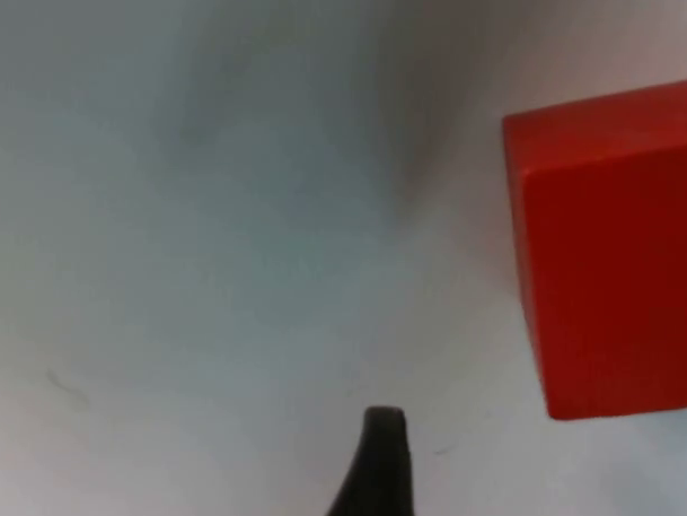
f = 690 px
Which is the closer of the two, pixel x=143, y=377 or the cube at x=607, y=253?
the cube at x=607, y=253

